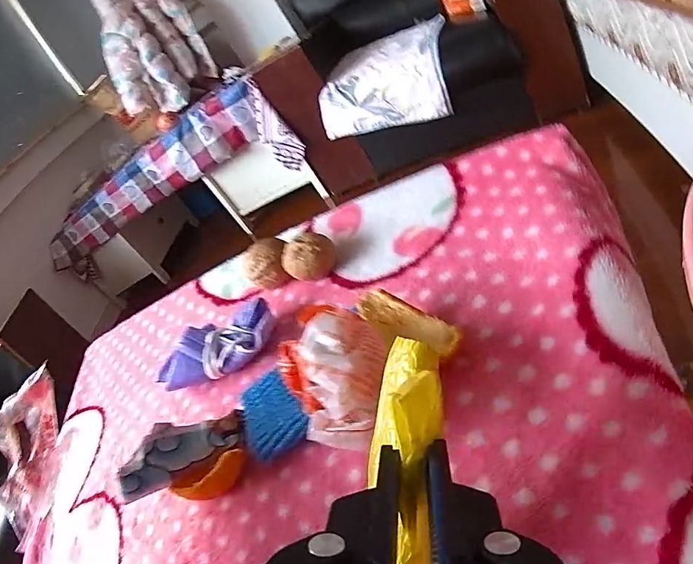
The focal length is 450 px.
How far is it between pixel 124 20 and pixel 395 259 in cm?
179.8

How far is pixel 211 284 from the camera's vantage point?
392mm

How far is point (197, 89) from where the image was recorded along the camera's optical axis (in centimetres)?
170.3

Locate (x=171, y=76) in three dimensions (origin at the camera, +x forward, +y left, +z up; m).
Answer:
(1.581, 0.710, 0.823)

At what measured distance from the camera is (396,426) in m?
0.114

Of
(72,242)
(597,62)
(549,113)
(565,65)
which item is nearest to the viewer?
(597,62)

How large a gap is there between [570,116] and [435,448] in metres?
1.433

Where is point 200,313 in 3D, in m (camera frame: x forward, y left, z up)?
(0.380, 0.128, -0.024)

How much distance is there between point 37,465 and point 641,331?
0.308 metres

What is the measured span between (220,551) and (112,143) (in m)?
2.290

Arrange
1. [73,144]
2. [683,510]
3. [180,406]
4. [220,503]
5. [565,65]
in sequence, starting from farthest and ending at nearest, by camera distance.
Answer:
[73,144] > [565,65] > [180,406] > [220,503] > [683,510]

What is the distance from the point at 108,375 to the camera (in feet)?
1.365

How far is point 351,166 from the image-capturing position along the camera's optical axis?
4.907ft

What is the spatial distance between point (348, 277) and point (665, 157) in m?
1.051

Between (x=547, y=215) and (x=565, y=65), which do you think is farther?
(x=565, y=65)

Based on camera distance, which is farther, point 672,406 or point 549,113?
point 549,113

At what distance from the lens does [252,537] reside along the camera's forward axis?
20.0 centimetres

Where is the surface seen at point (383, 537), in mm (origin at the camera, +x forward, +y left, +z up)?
(75, -6, -48)

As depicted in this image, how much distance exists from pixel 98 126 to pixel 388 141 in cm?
185.2

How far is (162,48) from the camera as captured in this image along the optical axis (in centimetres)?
156.1

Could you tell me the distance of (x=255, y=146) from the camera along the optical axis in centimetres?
153.1

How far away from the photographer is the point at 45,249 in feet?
6.020

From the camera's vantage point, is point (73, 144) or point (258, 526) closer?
point (258, 526)
